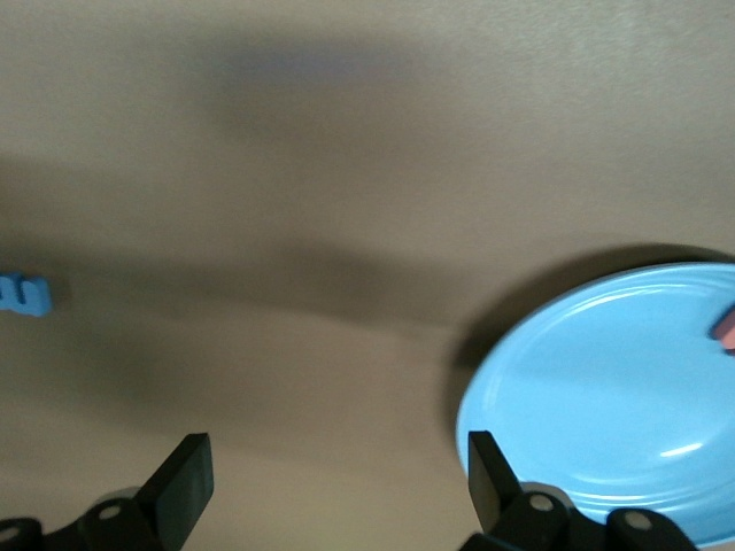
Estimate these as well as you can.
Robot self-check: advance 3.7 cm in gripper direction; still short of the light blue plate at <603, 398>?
Yes.
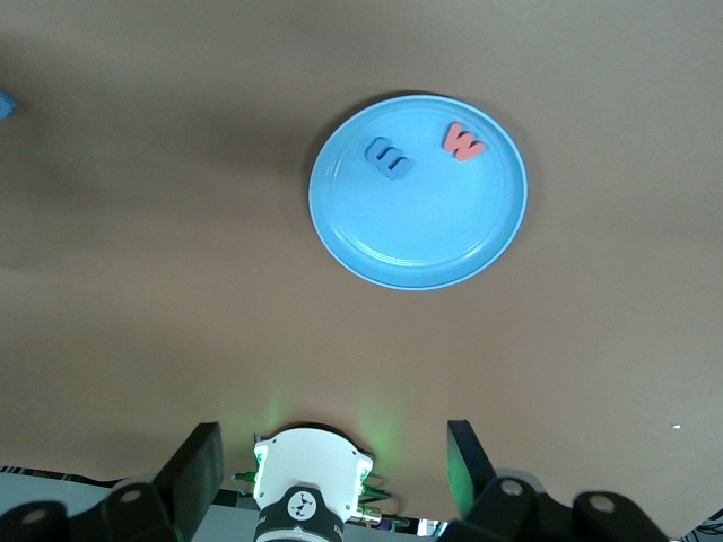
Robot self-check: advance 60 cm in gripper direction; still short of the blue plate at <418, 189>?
No.
